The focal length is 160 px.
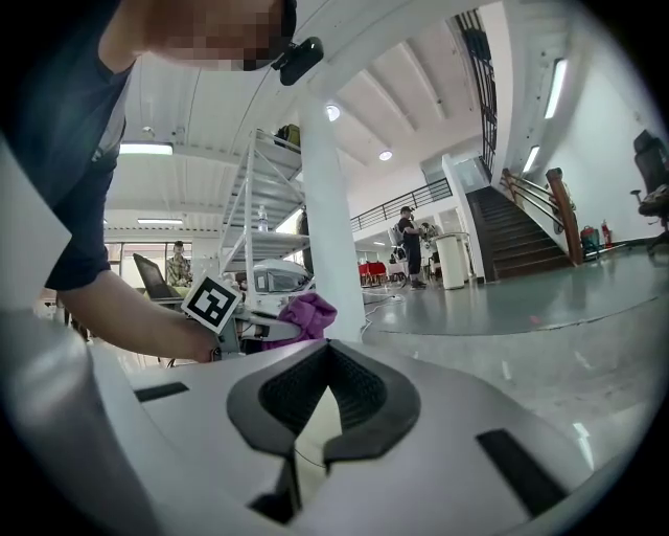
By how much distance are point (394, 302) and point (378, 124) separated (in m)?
6.418

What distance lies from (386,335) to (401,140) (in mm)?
7834

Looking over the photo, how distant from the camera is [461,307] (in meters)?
1.037

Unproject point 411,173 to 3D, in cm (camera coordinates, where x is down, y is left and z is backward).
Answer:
(-387.1, -330.9, -577.8)

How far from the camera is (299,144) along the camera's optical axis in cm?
129.5

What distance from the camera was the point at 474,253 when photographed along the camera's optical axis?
1799mm

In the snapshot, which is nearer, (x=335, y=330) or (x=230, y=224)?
(x=335, y=330)

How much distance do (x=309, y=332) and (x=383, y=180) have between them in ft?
26.004

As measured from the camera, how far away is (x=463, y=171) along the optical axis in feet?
17.255

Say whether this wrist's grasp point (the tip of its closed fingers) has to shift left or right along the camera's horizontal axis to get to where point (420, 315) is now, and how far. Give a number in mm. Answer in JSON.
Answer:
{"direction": "right", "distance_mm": 673}

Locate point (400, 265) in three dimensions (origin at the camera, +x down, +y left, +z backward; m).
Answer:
(0.027, -2.145, -4.795)

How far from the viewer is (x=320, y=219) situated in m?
1.083

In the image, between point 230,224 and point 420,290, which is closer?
point 230,224

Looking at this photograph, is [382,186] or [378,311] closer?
[378,311]

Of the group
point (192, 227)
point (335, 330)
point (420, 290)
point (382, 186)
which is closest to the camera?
point (335, 330)

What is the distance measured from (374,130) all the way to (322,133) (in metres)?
5.760

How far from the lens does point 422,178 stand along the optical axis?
5.500 m

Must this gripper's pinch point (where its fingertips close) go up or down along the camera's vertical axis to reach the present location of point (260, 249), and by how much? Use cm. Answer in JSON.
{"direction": "up", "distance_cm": 18.3}

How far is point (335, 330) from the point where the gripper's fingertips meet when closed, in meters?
0.967

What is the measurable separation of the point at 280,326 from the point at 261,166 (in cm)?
151.1

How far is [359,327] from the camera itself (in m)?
1.048

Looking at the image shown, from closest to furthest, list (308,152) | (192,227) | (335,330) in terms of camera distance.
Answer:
(335,330), (308,152), (192,227)

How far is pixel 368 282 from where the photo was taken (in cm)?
465.1

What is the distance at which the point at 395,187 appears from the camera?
249.27 inches

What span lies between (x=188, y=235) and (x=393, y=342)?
6.287m

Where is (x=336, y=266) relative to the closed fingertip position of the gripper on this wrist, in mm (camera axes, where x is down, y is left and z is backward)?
(-40, -25, -930)

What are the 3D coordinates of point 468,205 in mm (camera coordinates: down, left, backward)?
(-834, -1923, -1764)
